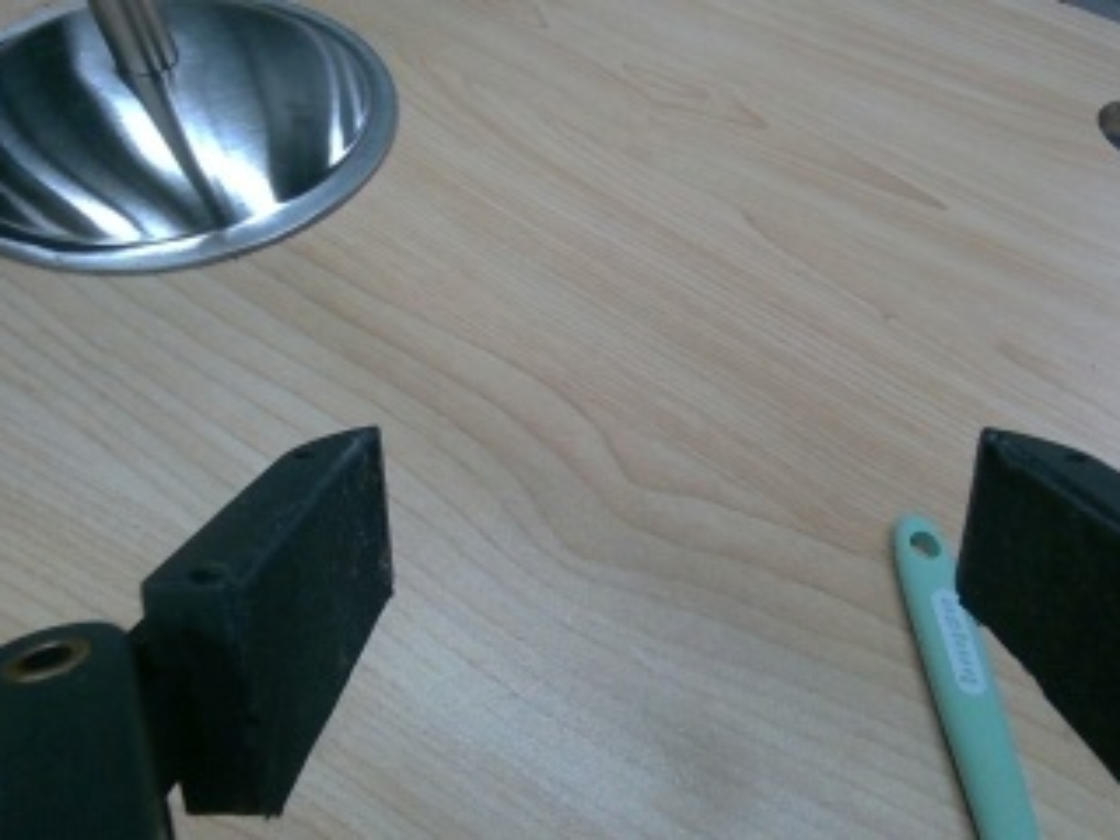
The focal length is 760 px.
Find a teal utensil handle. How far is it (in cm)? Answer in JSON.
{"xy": [950, 645], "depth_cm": 17.2}
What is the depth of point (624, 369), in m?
0.215
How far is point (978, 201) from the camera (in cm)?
27.3
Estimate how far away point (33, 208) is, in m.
0.221
